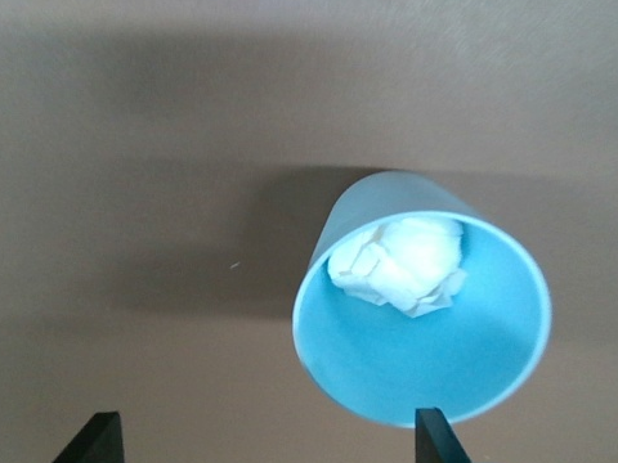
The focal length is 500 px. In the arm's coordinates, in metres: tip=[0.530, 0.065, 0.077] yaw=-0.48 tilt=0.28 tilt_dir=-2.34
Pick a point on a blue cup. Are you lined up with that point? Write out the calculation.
Blue cup: at (461, 358)
Spot straight below the gripper: (292, 294)
Offset right in the picture ≈ 0.067 m
Offset up in the picture ≈ 0.006 m (measured in the arm's xy plane; from this camera angle, the point appears below the landing spot)
Picture right, in the arm's axes = (cos(yaw), sin(yaw)) = (cos(-0.48), sin(-0.48)) = (0.887, -0.462)
Picture up, in the arm's axes = (-sin(yaw), cos(yaw)) = (0.462, 0.887)
Move = offset right · picture right + offset up · picture up = 0.067 · (0.887, -0.462) + 0.006 · (0.462, 0.887) = (0.062, -0.026) m
Goal = tip + move = (0.530, 0.065) + (0.062, -0.026) = (0.592, 0.039) m
Distance to move = √(0.062² + (-0.026)²) = 0.067 m
Lined up (within 0.02 m)? 0.067 ≥ 0.02, so no
